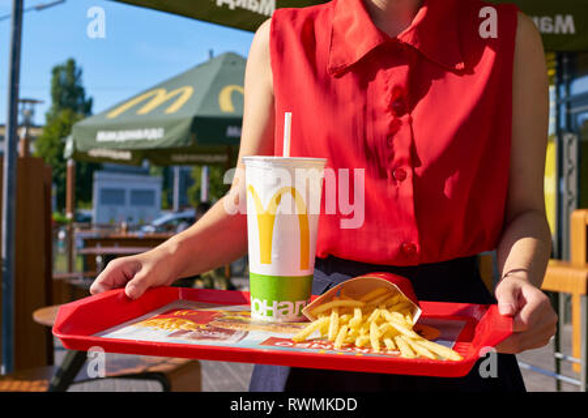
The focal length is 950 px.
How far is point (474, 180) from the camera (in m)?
1.05
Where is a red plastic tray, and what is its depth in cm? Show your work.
Pixel: (120, 311)
Opposite edges: (58, 323), (508, 335)
Span in the image = sqrt((508 - 58)**2 + (335 - 323)**2) = 450 px
Real span ~ 41.8 cm
Depth = focal length * real span / span in the image = 950 * 41.8 / 450 = 88.2 cm
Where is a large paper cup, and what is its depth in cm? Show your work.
Pixel: (282, 233)
Opposite edges: (278, 320), (285, 157)
Span in the image = sqrt((285 - 278)**2 + (320 - 157)**2) = 163 px
Real span ~ 16.4 cm
Depth = focal length * real span / span in the image = 950 * 16.4 / 163 = 95.6 cm
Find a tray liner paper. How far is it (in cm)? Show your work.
Pixel: (250, 331)
Opposite edges: (98, 333), (456, 338)
Span in the image = sqrt((456 - 98)**2 + (338 - 333)**2) = 358 px
Real span ~ 34.3 cm
Depth = focal length * real span / span in the image = 950 * 34.3 / 358 = 91.0 cm
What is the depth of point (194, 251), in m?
1.04
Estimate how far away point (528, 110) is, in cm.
105.3
